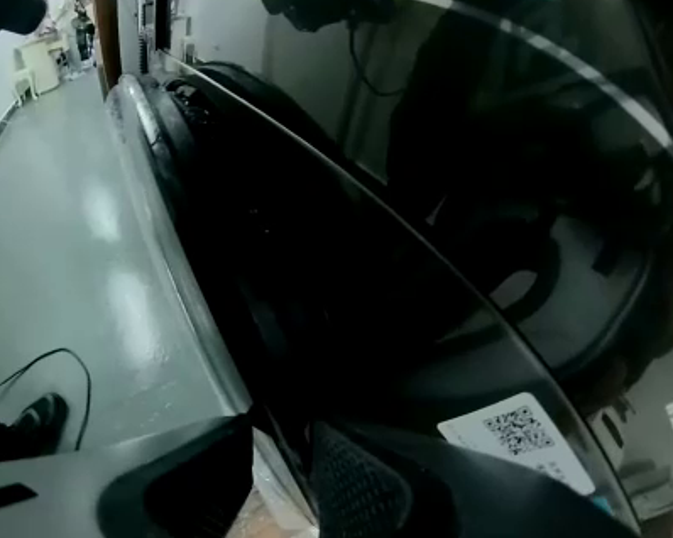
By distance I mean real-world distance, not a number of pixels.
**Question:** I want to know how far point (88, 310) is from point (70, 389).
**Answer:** 10.1 inches

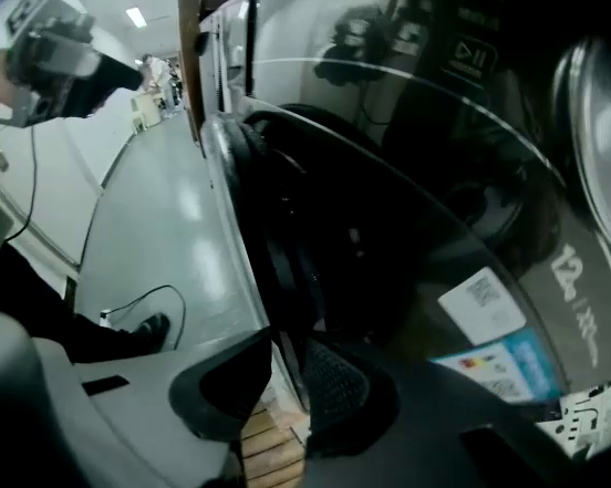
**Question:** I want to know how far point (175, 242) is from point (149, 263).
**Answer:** 7.5 inches

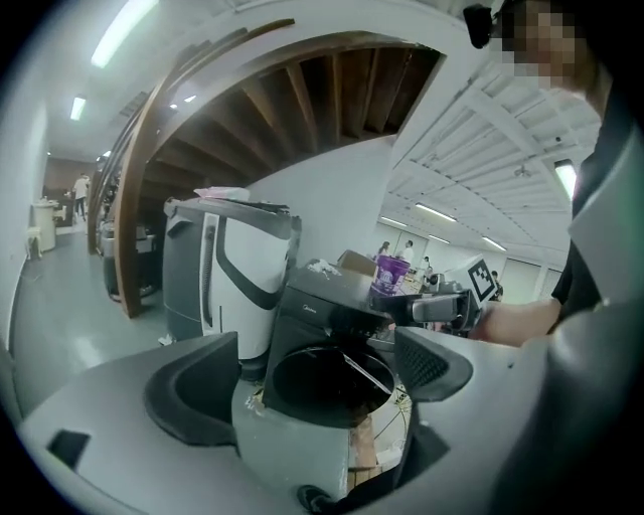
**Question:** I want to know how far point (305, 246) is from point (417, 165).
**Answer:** 94.8 inches

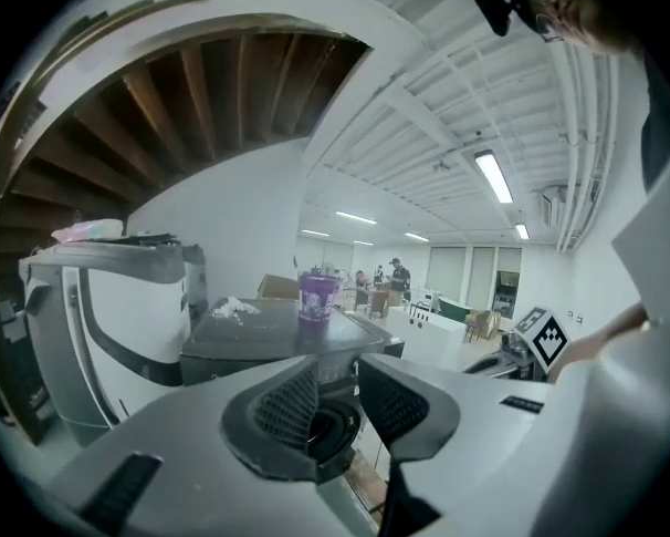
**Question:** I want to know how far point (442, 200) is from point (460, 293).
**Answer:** 132.2 inches

